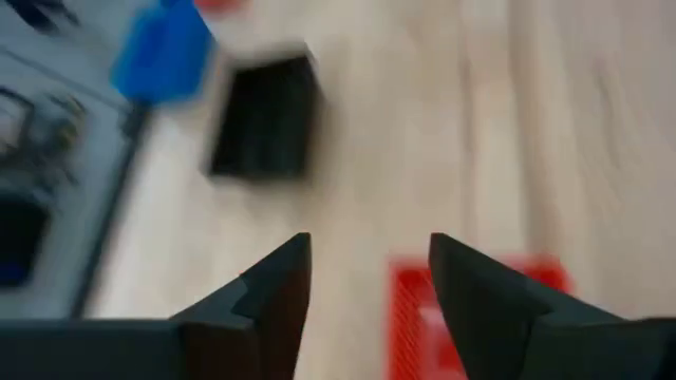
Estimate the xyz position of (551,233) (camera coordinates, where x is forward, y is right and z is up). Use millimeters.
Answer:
(278, 172, -34)

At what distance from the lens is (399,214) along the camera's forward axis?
0.326 metres

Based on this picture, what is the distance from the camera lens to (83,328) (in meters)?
0.035

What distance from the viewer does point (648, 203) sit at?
263mm

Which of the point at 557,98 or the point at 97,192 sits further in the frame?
the point at 97,192

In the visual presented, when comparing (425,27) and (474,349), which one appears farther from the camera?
(425,27)

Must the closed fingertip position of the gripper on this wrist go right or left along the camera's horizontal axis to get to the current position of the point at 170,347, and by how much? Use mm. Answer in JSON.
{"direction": "left", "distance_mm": 28}

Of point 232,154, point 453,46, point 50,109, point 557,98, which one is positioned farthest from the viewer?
point 50,109

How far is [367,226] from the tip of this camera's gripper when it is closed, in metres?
0.225

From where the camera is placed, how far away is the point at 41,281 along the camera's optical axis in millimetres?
1659

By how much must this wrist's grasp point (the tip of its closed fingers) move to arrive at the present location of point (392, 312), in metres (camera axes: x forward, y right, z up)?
(0.186, 0.035, -0.085)

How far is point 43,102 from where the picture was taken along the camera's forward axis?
2199 millimetres

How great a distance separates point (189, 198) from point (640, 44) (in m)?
0.492

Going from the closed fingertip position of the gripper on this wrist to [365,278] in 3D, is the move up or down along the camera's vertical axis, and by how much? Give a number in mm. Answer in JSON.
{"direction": "down", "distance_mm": 60}

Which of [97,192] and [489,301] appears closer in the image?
[489,301]

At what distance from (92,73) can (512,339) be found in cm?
272.2

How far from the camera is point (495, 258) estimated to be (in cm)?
28.6

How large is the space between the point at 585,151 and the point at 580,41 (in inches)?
4.58

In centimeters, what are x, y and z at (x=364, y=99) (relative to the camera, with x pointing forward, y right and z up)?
(38.5, 2.7, 10.4)

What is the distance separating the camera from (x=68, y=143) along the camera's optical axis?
1.972 meters

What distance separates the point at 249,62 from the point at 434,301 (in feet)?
1.100

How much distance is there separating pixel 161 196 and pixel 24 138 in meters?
2.392

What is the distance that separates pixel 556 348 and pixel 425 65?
365 mm

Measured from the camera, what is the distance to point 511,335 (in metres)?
0.064

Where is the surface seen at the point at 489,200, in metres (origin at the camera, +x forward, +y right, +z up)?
(0.303, 0.132, -0.007)

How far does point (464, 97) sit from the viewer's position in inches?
13.59

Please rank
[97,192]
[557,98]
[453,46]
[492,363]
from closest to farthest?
1. [492,363]
2. [557,98]
3. [453,46]
4. [97,192]
